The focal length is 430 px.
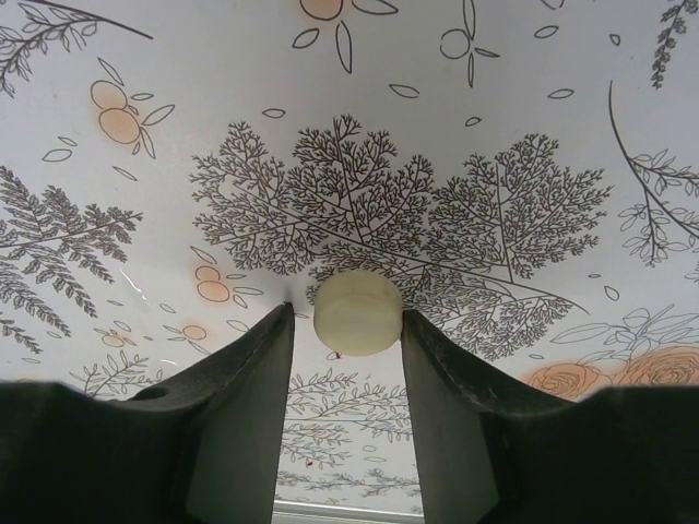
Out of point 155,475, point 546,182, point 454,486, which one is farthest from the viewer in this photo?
point 546,182

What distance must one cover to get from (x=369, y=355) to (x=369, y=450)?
8.7 cm

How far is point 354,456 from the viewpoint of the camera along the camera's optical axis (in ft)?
0.712

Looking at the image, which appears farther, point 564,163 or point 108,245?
point 108,245

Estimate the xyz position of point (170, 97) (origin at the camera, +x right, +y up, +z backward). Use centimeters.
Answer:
(-4.5, 4.1, -10.7)

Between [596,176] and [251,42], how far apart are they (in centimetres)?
9.7

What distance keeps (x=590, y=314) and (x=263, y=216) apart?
4.62 inches

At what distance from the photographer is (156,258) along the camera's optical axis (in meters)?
0.139

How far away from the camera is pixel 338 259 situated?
0.138 m

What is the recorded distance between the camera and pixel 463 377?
3.35 inches

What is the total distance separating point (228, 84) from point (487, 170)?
0.233 ft

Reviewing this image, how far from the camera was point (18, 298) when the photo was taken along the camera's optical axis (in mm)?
152

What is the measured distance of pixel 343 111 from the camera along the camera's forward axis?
108 millimetres

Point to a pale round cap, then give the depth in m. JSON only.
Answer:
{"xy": [357, 312], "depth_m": 0.138}

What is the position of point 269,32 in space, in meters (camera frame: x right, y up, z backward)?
(-0.019, 0.052, -0.097)

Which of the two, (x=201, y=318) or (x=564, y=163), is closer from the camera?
(x=564, y=163)

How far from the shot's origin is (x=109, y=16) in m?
0.096

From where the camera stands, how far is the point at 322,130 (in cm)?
11.1
